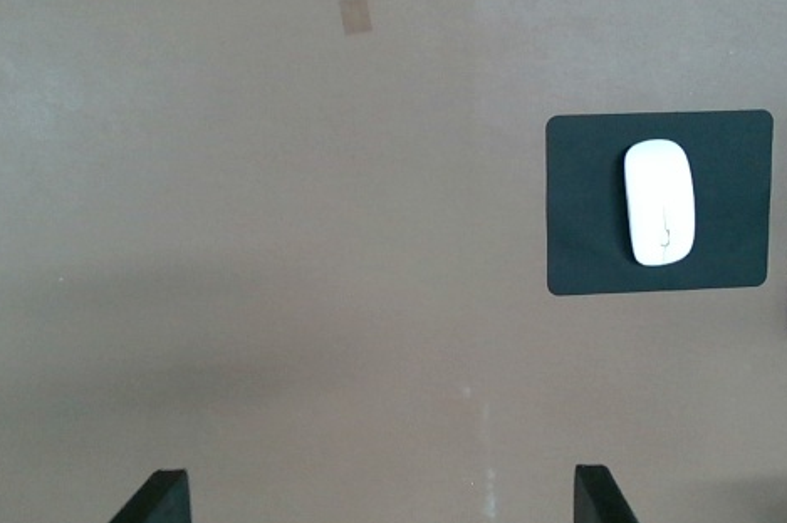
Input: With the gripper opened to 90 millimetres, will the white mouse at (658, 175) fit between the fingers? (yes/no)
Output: yes
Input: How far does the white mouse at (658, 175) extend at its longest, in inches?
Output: Somewhere around 4.4 inches.
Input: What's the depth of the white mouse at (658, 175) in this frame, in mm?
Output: It's about 566 millimetres away.
